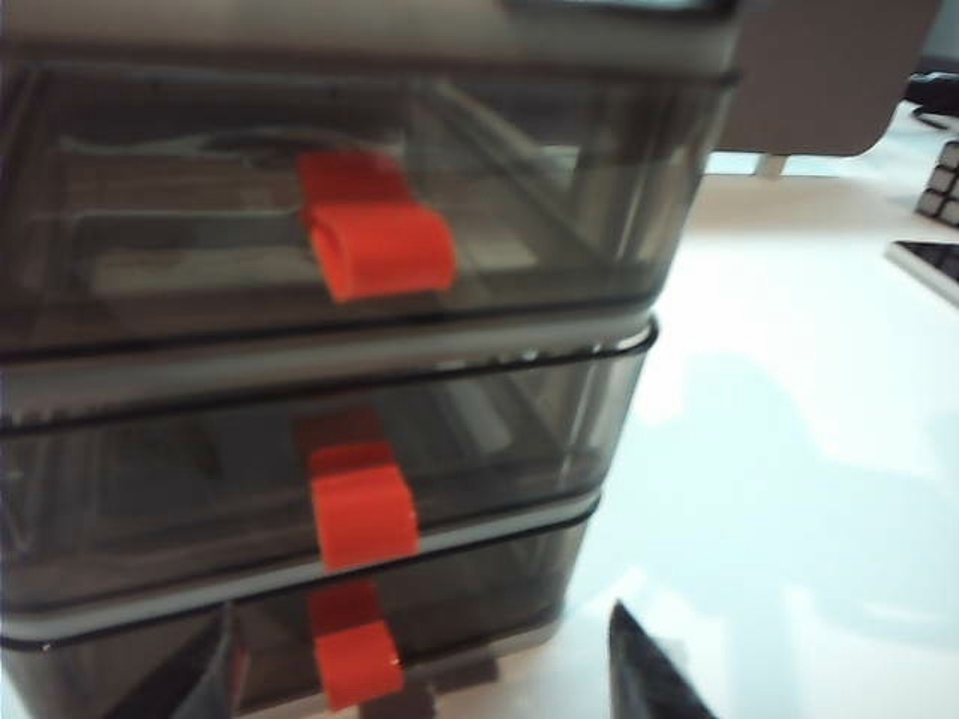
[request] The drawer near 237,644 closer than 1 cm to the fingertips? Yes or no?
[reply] No.
